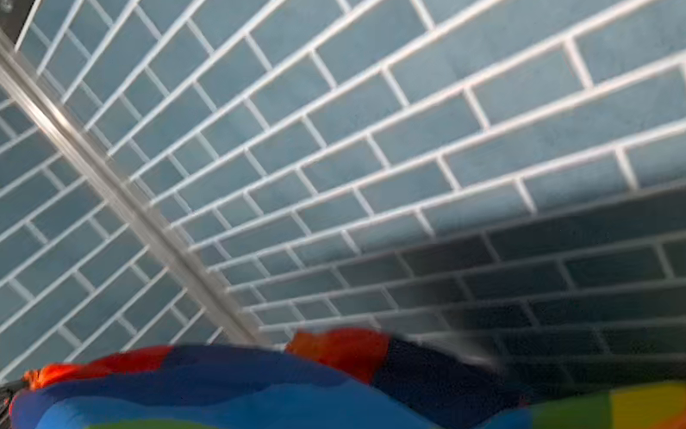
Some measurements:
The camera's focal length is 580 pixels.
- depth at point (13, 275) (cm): 85.0
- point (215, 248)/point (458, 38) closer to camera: point (458, 38)
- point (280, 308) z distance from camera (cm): 90.4
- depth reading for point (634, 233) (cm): 42.2
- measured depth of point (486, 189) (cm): 49.6
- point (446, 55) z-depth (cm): 43.7
